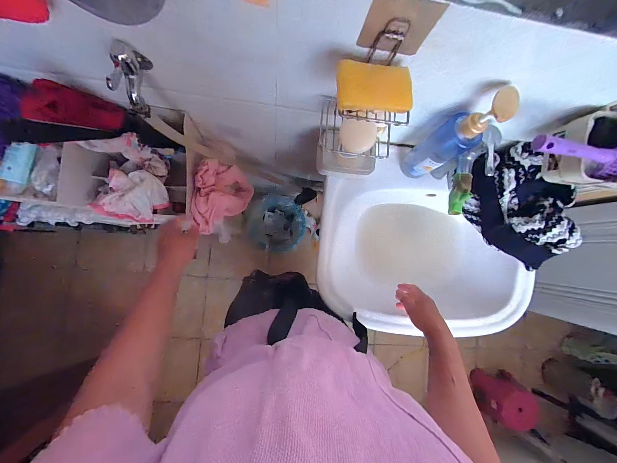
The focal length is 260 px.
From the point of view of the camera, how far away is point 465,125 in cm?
44.8

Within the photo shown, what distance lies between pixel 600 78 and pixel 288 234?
1058mm

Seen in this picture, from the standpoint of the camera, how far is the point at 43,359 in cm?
136.5

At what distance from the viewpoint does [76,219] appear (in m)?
0.649

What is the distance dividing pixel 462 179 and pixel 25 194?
2.908ft

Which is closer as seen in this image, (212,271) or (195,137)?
(195,137)

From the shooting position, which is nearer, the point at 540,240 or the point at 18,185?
the point at 18,185

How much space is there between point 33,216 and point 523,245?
1.212 metres

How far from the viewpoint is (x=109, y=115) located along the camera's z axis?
0.519 meters

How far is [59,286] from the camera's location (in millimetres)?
1354

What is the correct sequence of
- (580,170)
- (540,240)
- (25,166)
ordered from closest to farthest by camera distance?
(580,170)
(25,166)
(540,240)

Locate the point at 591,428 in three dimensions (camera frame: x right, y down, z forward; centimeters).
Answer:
(151.5, 105.2, 138.3)

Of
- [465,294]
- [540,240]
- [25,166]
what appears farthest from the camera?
[465,294]

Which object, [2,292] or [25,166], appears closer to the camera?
[25,166]

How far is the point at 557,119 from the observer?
1.699ft

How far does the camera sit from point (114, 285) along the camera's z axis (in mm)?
1488

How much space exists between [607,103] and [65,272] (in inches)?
79.85

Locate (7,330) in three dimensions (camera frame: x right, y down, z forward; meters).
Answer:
(-1.479, 0.484, 1.270)

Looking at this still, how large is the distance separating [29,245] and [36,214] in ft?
2.916

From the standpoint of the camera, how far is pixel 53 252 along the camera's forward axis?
4.263 ft

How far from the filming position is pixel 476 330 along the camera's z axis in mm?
683

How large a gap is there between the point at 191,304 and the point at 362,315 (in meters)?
1.014

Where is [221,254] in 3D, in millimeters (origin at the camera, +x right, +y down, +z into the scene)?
(-448, 119, 1339)
